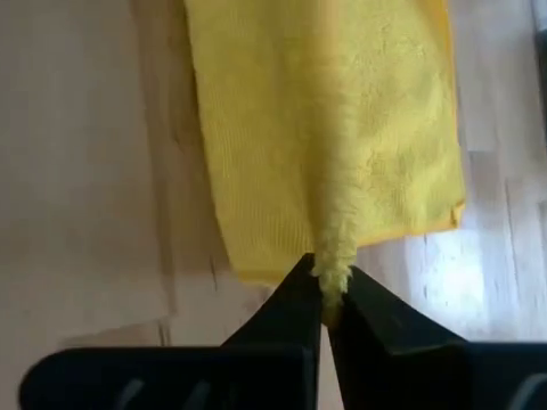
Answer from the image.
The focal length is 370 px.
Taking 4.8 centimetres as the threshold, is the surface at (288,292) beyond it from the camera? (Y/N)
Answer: Y.
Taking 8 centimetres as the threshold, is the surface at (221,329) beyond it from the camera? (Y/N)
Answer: Y.
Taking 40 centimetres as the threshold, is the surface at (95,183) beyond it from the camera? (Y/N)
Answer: N.
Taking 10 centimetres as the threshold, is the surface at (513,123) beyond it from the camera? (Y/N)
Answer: Y.
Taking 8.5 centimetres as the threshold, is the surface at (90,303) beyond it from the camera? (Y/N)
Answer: Y.
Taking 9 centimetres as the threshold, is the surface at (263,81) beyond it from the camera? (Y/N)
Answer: Y.
